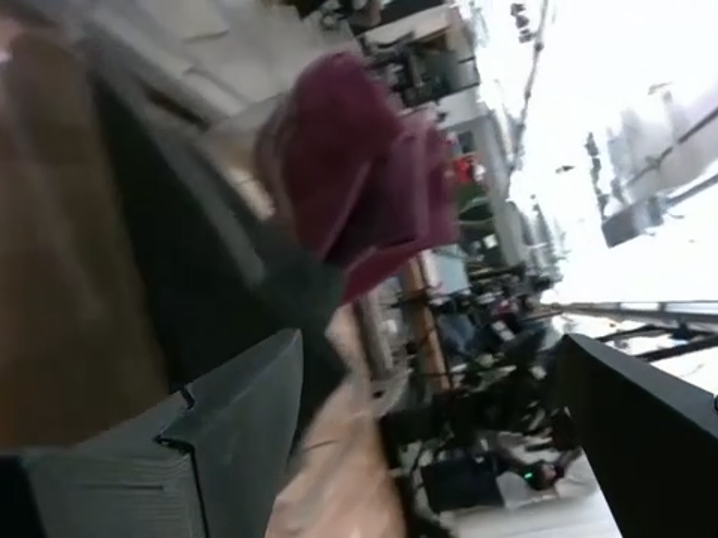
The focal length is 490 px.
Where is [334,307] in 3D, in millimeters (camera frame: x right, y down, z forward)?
(-15, 25, 322)

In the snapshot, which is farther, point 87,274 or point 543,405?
point 543,405

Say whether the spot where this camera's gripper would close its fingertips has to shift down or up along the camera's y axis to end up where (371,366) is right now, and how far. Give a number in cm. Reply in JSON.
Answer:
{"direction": "down", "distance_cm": 13.8}

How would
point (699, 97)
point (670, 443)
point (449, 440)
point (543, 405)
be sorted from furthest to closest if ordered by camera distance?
point (699, 97)
point (449, 440)
point (543, 405)
point (670, 443)

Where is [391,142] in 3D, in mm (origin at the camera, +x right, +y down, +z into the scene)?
(23, -87, 335)

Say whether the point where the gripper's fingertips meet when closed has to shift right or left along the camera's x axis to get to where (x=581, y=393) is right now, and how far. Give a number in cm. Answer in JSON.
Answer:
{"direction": "right", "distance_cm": 2.5}

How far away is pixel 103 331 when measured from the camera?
7.15 inches

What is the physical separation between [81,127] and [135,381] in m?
0.093

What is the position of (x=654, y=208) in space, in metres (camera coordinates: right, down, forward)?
(2.303, -0.473, 3.577)

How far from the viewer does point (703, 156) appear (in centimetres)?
315.0

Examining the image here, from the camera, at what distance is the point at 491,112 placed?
13.931 feet

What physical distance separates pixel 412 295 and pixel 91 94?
1.714 metres

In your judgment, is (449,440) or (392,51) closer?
(449,440)

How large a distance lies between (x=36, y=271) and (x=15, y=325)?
25 mm

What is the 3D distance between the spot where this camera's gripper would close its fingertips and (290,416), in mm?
36

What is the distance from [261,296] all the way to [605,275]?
15.295 ft

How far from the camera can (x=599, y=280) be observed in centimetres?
426.7

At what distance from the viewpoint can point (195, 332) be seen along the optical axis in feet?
0.600

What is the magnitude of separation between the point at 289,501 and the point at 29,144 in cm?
33.6

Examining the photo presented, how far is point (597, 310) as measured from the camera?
4151 millimetres

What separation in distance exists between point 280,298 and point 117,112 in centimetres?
8.6

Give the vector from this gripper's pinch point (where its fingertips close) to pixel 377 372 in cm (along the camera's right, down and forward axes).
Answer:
(1.3, 15.0, 68.2)

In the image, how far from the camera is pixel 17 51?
0.645 ft

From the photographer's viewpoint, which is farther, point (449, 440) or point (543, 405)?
point (449, 440)

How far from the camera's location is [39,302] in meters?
0.194

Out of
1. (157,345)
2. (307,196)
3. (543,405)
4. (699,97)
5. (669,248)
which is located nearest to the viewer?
(157,345)

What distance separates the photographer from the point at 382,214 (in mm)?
335
